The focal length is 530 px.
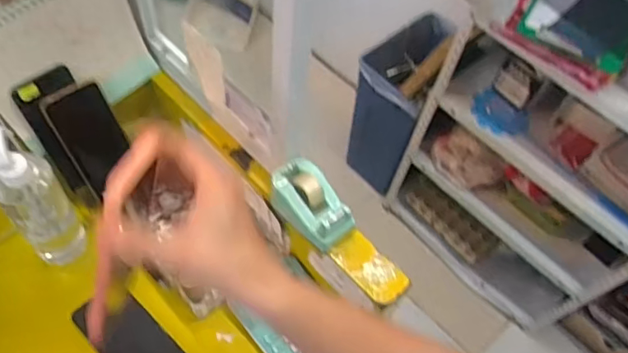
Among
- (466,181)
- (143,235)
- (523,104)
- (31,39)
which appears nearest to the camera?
(143,235)

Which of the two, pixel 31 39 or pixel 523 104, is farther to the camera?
pixel 523 104

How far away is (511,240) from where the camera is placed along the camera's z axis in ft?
4.798

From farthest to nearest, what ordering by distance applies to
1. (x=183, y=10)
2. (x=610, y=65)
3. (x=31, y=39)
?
1. (x=183, y=10)
2. (x=610, y=65)
3. (x=31, y=39)

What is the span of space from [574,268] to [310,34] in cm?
110.5

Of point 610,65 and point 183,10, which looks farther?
point 183,10

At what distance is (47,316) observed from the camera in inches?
24.59

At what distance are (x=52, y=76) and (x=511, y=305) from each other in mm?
1429

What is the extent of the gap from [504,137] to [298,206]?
806mm

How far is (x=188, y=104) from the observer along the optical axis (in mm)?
705

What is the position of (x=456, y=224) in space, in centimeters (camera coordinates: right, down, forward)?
(41.1, 14.7, 158.3)

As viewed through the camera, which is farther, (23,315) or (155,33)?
(155,33)

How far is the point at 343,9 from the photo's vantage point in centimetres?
173.3

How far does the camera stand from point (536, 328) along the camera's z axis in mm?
1588

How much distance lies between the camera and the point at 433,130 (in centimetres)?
138.8

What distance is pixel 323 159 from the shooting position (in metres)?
2.098

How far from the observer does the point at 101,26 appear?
2.091ft

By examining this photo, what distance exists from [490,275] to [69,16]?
54.44 inches

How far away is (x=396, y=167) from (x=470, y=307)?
0.508 meters

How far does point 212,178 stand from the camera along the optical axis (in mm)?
390

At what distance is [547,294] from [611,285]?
263 mm

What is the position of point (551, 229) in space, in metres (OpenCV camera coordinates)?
(0.593, 0.141, 1.375)

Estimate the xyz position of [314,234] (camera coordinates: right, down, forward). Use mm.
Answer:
(-2, 66, 580)
